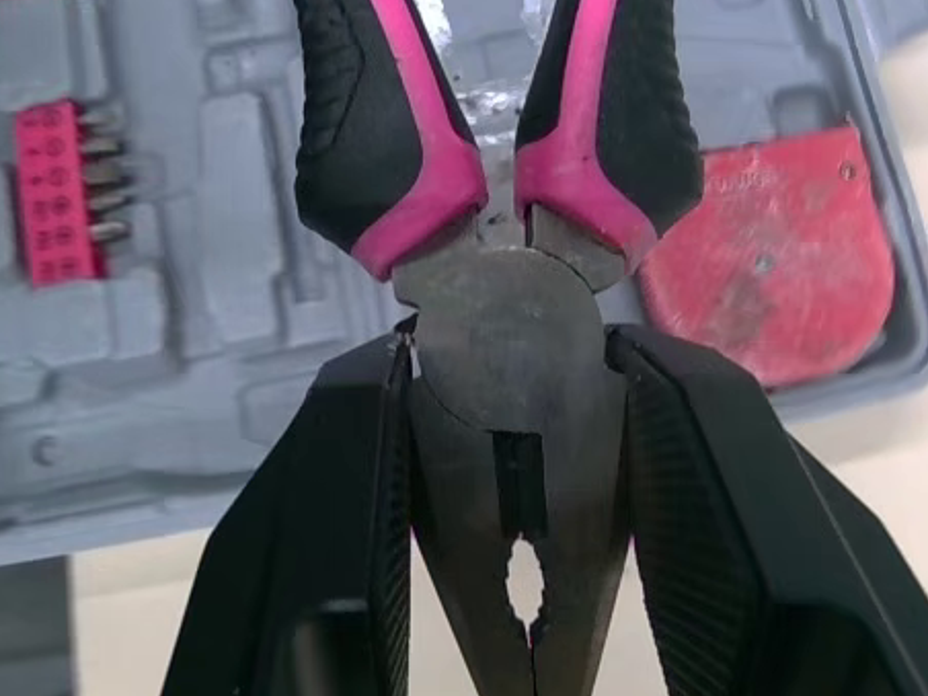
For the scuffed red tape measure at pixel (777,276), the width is 6 centimetres.
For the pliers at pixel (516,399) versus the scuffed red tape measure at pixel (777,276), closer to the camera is the pliers.
